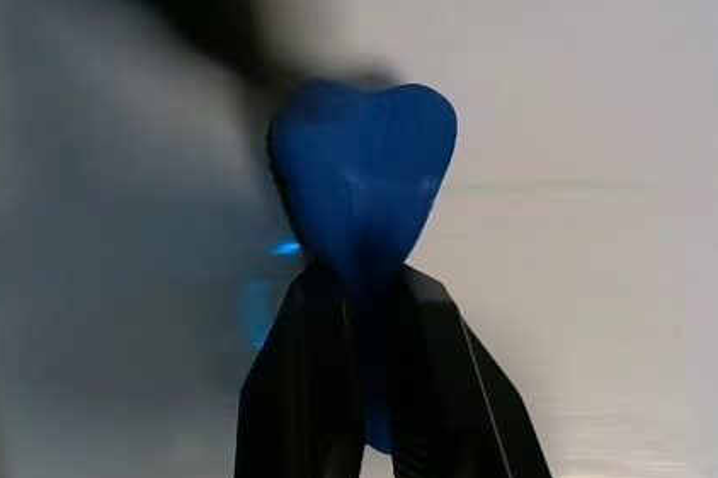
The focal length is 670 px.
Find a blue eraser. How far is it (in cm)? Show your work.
Pixel: (363, 167)
Edge pixels: (269, 147), (426, 217)
Apparent span = sqrt((426 - 269)^2 + (217 - 147)^2) = 172 px
Real span: about 3.4 cm
Distance = focal length * real span / apparent span = 670 * 3.4 / 172 = 13.2 cm
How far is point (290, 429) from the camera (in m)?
0.084
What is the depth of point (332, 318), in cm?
10.7
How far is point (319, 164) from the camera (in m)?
0.129
